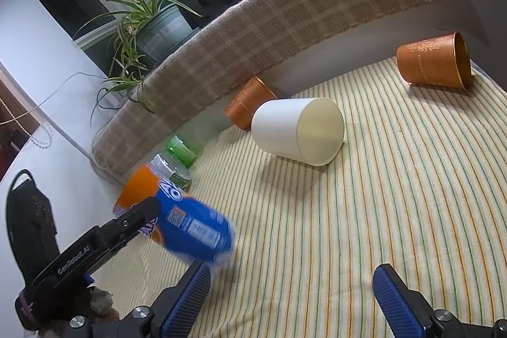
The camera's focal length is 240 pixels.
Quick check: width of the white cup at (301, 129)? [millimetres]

65mm

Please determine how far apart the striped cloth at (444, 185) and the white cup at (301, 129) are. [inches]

5.6in

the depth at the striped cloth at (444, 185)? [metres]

0.182m

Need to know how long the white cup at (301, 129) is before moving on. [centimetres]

11.0cm

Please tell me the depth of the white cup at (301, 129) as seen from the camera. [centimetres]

23.0cm

